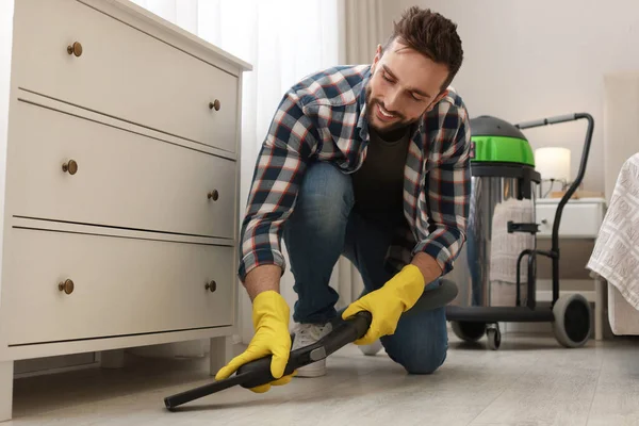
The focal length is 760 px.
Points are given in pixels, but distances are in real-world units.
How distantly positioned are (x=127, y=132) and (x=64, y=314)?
0.36m

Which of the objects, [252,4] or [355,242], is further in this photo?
[252,4]

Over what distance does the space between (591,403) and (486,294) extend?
1.22m

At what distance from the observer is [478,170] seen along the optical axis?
255 cm

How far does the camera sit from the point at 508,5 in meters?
3.67

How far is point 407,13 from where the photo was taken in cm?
144

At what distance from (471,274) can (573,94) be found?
138 centimetres

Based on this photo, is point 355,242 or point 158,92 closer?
point 158,92

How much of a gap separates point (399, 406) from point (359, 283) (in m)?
1.80

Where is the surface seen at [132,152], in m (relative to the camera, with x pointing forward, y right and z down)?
(1.42, -0.35, -0.11)

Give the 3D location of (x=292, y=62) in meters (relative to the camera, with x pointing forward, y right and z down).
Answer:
(2.69, -0.10, -0.53)

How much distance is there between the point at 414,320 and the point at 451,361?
0.36 meters

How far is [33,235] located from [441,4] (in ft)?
9.83

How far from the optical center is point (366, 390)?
1.49 metres

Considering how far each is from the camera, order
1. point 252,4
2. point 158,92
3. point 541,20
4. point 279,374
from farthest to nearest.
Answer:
1. point 541,20
2. point 252,4
3. point 158,92
4. point 279,374

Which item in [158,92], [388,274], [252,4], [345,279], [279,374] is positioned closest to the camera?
[279,374]

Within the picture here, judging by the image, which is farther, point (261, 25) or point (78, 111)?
point (261, 25)

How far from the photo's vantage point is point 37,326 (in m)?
1.19

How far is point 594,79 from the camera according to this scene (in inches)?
137

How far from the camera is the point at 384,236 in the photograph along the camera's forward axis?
70.0 inches

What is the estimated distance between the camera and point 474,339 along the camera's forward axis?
2.71 metres

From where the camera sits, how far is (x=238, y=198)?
1738 mm

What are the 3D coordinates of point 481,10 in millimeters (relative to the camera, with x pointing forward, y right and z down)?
(3711, 788, -984)
